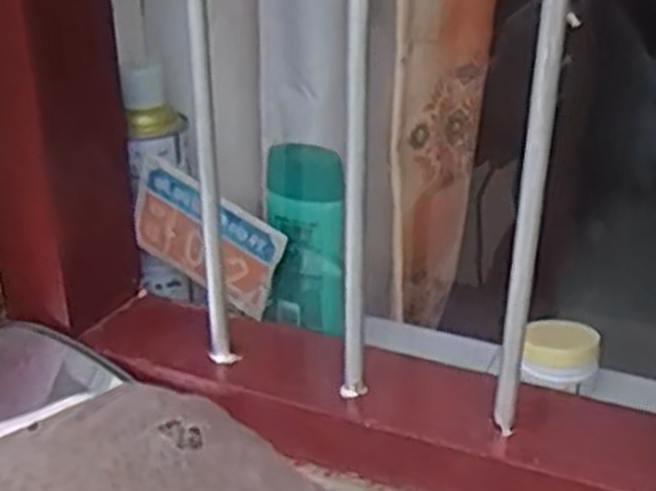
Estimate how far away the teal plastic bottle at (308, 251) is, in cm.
65.8
